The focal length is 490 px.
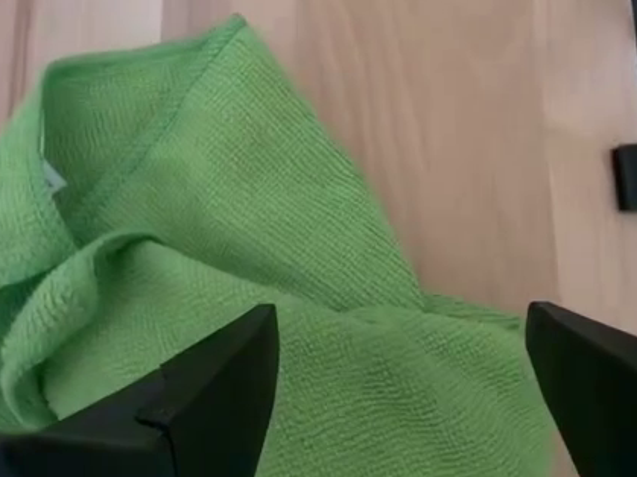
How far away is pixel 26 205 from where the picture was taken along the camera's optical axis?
0.438 ft

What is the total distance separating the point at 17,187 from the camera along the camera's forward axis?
0.445ft

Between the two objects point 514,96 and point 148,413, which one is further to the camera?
point 514,96

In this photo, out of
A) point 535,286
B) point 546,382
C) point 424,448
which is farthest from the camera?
point 535,286

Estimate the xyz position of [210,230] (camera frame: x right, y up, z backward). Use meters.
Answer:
(-0.031, 0.002, -0.146)

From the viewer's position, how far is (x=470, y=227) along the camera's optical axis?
17.1 cm

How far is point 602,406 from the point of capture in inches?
2.93

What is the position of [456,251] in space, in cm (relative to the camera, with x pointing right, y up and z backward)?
(4.8, -0.5, -16.9)

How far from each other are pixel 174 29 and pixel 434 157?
0.100 metres

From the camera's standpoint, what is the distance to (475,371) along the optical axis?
5.36 inches

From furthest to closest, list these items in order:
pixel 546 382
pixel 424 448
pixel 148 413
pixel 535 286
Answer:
1. pixel 535 286
2. pixel 424 448
3. pixel 546 382
4. pixel 148 413

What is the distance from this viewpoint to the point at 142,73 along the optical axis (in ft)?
0.537

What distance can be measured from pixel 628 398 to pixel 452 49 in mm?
148

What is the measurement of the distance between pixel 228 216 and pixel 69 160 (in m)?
0.054

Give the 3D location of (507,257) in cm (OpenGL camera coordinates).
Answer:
(6.7, -0.7, -17.0)

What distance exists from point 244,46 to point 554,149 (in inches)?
4.59

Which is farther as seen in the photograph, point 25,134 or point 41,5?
point 41,5

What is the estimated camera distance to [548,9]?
0.618ft

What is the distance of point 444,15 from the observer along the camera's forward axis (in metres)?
0.184

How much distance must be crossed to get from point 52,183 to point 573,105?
0.600 feet

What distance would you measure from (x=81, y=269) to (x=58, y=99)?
6.3 cm

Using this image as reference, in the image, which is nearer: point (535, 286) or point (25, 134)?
point (25, 134)

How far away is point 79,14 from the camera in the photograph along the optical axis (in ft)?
0.563
